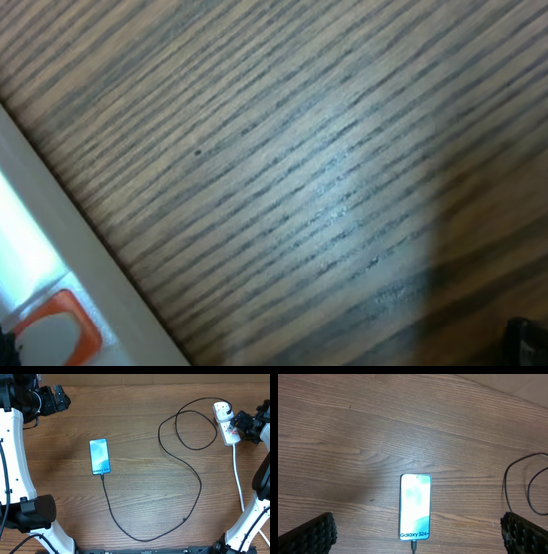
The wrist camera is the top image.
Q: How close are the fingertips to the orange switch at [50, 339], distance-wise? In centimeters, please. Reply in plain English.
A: Looks like 4.7 cm.
